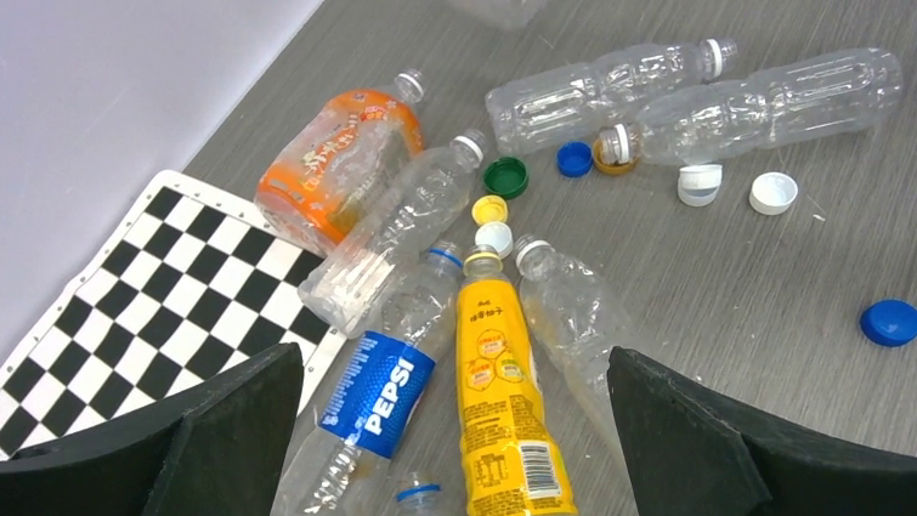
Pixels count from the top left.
How far in the gripper's pointing direction does the yellow bottle at (x=521, y=509) lie beyond the fingertips? Reply in plain English. Answer: Something like 1.2 cm.
Quick one: depth of the white cap at (x=775, y=188)? Reply in plain English. Answer: Roughly 39.8 cm from the viewpoint.
What's the left-right separation from the fingertips to the yellow bottle at (x=521, y=509)? Reply in plain English. Answer: That's 3.6 cm right.
I need to center on the blue cap at (x=889, y=322). Shift left or right? Reply in plain English. Answer: Right!
